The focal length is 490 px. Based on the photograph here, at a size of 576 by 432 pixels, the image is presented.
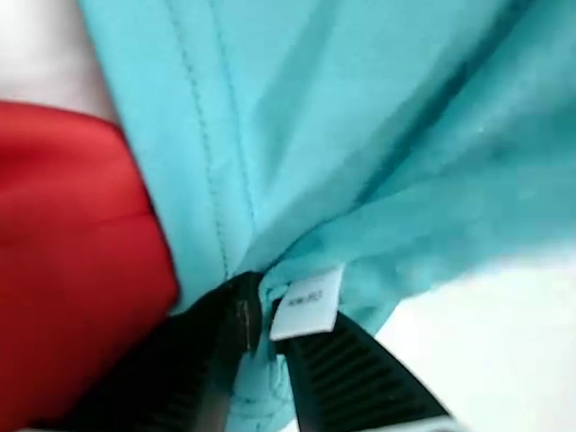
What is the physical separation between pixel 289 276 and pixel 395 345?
0.039 meters

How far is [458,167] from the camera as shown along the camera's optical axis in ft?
0.387

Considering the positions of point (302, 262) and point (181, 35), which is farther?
point (302, 262)

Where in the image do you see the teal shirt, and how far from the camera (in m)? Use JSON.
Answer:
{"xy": [379, 99], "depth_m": 0.112}

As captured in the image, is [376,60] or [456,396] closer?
[376,60]

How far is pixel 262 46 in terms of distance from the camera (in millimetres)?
105

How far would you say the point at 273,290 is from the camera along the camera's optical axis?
0.410ft

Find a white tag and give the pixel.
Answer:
[307,301]

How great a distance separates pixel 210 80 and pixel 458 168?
0.061 meters

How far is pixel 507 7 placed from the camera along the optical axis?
10.5cm

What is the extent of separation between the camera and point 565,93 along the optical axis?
111mm

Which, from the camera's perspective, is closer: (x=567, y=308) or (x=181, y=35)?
(x=181, y=35)

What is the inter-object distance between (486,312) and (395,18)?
0.080 meters

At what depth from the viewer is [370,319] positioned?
131mm

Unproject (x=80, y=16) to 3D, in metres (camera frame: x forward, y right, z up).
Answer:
(0.106, -0.044, 0.043)

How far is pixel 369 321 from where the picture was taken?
131 millimetres

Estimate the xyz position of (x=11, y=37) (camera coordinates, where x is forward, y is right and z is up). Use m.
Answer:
(0.107, -0.060, 0.039)

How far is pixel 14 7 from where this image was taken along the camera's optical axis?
0.105 m
